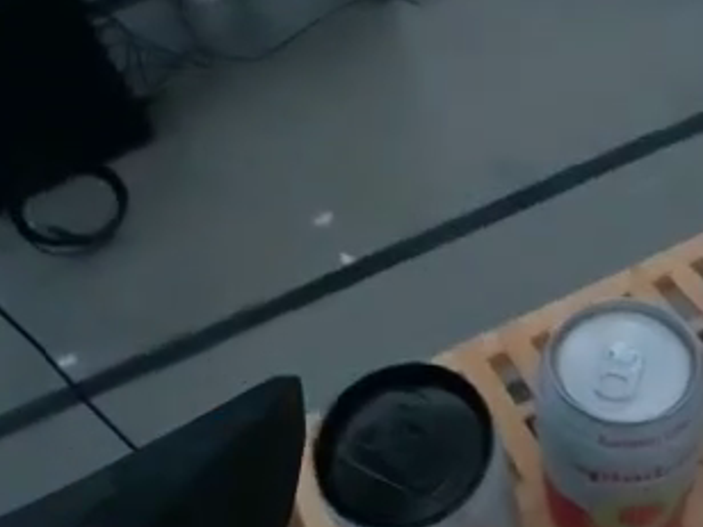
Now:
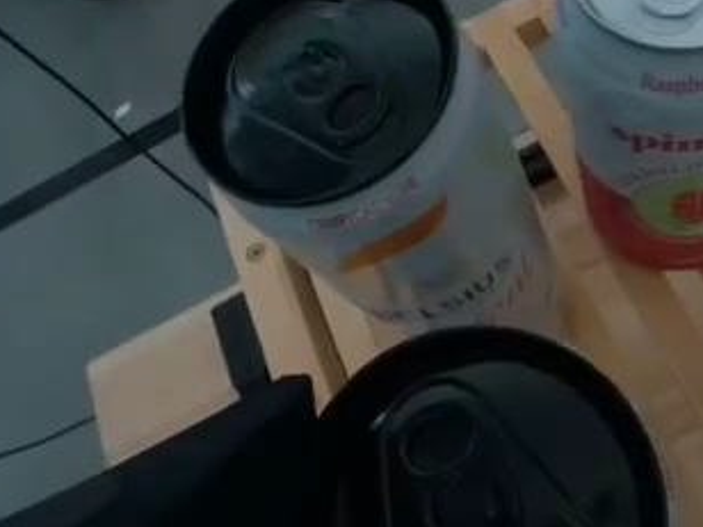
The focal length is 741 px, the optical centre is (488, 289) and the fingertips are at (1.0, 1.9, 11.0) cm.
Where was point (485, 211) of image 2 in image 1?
out of view
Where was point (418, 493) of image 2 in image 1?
out of view
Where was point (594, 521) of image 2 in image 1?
out of view
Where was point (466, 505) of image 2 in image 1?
out of view
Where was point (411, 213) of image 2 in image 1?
out of view
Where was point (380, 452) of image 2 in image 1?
out of view
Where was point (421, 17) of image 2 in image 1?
[465, 405]
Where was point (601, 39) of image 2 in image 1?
[569, 410]
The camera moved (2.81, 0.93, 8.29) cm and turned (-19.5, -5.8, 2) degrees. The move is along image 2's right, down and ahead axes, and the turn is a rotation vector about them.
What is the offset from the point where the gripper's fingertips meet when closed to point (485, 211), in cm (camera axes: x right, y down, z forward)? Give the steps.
Same point in image 1: out of view, so can't triangulate
Estimated depth ≈ 14.8 cm
Right of the camera = (x − centre x) × depth / focal length = (485 − 488) × 14.8 / 741 = -0.1 cm
Down from the camera = (y − centre y) × depth / focal length = (211 − 289) × 14.8 / 741 = -1.6 cm
From the fingertips = (right, down, depth) − fingertips = (-0.1, -1.6, 14.8) − (1.0, 1.9, 11.0) = (-1.1, -3.5, 3.8) cm
Is that point where the fingertips would close? no
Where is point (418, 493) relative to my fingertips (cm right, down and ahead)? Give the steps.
Same point in image 1: out of view, so can't triangulate
Estimated depth ≈ 10.3 cm
Right of the camera = (x − centre x) × depth / focal length = (418 − 488) × 10.3 / 741 = -1.0 cm
Down from the camera = (y − centre y) × depth / focal length = (493 − 289) × 10.3 / 741 = 2.8 cm
From the fingertips = (right, down, depth) − fingertips = (-1.0, 2.8, 10.3) − (1.0, 1.9, 11.0) = (-2.0, 0.9, -0.7) cm
Is that point where the fingertips would close? yes
